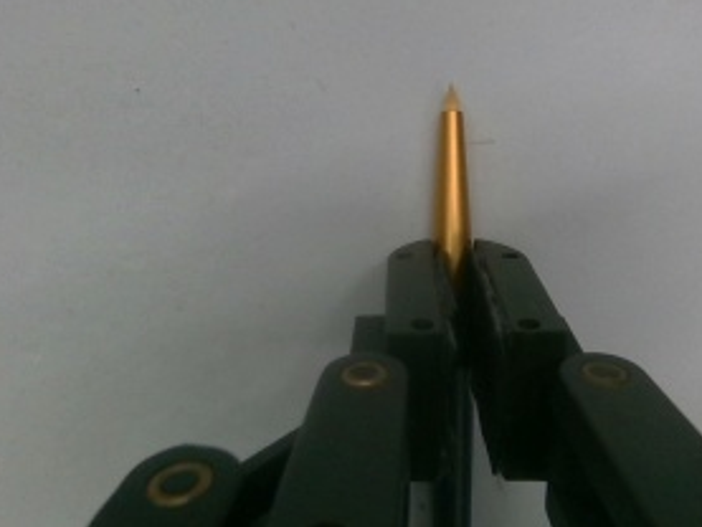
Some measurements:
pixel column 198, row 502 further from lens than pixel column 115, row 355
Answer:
No
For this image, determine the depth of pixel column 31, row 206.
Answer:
Roughly 10.3cm
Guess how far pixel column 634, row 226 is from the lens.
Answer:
Roughly 10.9cm
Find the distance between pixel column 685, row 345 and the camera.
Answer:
Roughly 11.1cm
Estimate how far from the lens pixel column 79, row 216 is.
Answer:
Roughly 10.4cm
